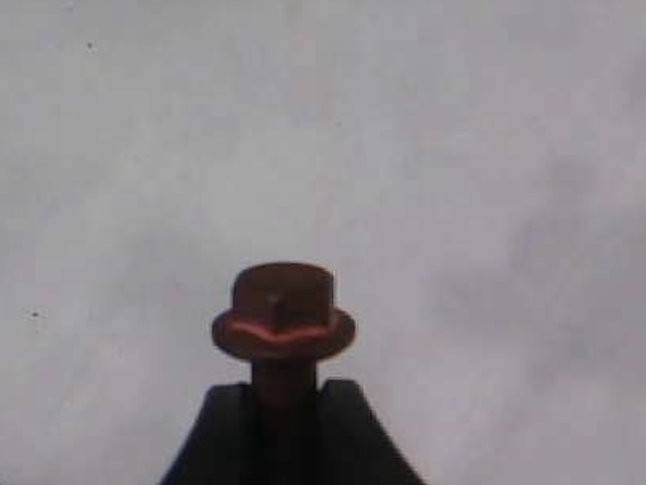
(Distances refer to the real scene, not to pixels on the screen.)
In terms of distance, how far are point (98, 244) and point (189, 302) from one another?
4.2 centimetres

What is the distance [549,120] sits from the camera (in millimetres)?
302

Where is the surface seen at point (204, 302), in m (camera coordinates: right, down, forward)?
(-0.046, 0.023, 0.303)

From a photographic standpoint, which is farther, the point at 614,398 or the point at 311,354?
the point at 614,398

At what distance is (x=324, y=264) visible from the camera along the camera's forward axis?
303mm

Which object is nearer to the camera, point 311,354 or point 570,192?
point 311,354

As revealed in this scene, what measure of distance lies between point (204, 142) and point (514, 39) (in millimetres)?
125

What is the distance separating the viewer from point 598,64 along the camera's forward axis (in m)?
0.302

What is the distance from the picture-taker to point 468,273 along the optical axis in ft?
0.994

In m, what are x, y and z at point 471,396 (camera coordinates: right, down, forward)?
(0.055, 0.057, 0.304)

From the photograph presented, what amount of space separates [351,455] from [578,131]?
23.6cm

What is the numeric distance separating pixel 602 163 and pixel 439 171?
0.197ft

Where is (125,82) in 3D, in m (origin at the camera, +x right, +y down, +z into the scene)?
(-0.077, -0.063, 0.301)

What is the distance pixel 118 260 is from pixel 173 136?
0.173 ft

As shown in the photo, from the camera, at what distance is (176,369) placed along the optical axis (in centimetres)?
30.3

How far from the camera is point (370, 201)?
302 mm

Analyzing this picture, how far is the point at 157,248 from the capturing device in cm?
30.2

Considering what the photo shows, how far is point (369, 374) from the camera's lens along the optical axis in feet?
0.996

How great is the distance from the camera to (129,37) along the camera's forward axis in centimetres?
30.1

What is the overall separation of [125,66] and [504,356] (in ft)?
0.600
